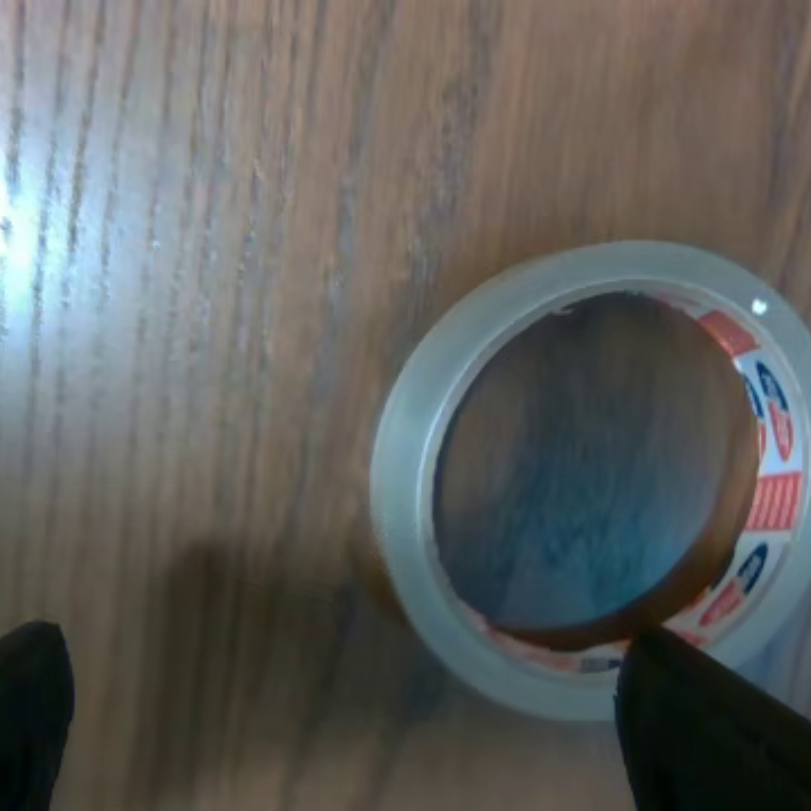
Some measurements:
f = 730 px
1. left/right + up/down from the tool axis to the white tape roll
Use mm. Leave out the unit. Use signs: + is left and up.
(-44, -43)
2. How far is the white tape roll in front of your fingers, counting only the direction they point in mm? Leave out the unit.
37
